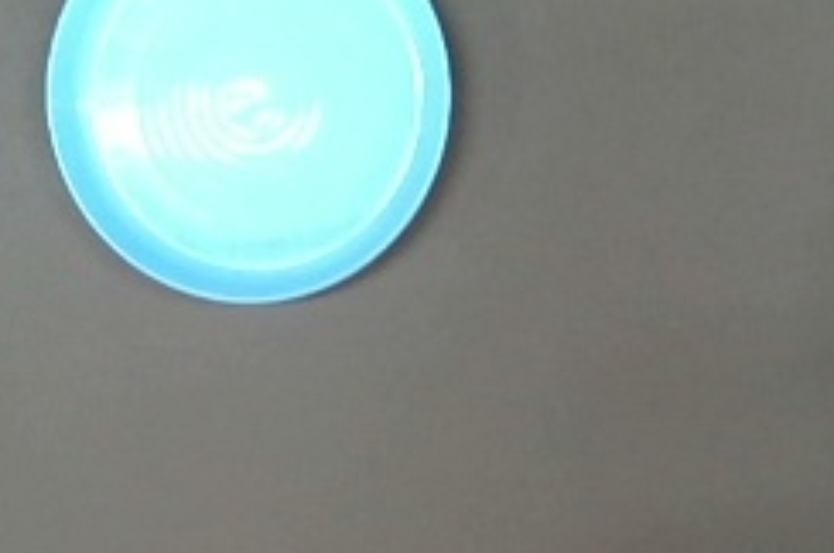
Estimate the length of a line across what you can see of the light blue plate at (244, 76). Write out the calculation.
True size ~ 18.2 cm
Edge pixels: (49, 93), (449, 93)
Apparent size = 449 - 49 = 400 px
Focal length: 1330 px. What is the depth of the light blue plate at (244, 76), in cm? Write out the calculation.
Distance from the camera = focal length * true size / apparent size = 1330 * 18.2 / 400 = 60.5 cm
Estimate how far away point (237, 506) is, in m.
0.646
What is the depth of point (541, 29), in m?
0.600
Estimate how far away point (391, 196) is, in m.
0.604
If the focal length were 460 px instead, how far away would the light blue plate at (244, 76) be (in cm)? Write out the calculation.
Distance from the camera = focal length * true size / apparent size = 460 * 18.2 / 400 = 20.9 cm
